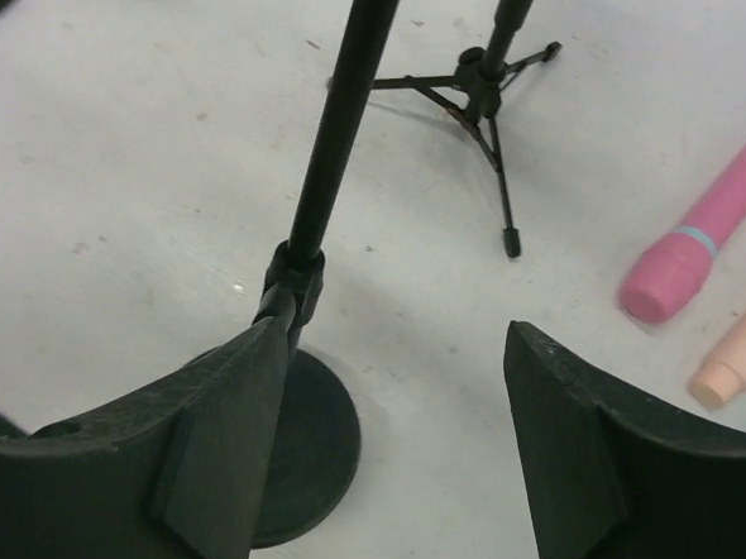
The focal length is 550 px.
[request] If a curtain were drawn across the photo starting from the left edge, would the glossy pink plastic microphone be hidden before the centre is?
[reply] No.
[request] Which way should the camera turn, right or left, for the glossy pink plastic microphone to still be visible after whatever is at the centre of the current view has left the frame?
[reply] Right.
